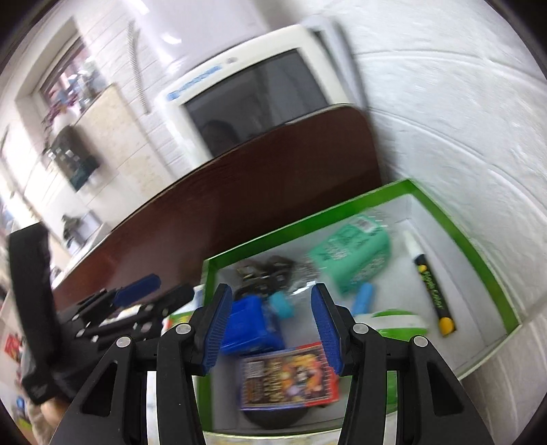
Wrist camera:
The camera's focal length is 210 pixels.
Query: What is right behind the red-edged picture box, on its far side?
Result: A blue block
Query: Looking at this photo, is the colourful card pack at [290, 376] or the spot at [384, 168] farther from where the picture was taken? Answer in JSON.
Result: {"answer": "spot at [384, 168]"}
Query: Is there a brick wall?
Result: Yes, a white one
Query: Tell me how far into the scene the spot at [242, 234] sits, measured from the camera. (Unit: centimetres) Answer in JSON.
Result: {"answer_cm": 26.5}
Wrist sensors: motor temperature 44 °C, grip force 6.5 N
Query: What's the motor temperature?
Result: The motor temperature is 44 °C.
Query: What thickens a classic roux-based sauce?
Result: Flour cooked in fat
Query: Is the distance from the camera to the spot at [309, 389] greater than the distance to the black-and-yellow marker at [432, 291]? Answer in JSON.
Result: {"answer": false}
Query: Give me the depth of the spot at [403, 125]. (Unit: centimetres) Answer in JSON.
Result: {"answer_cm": 17.3}
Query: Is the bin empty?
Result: No, the bin has several things in it.
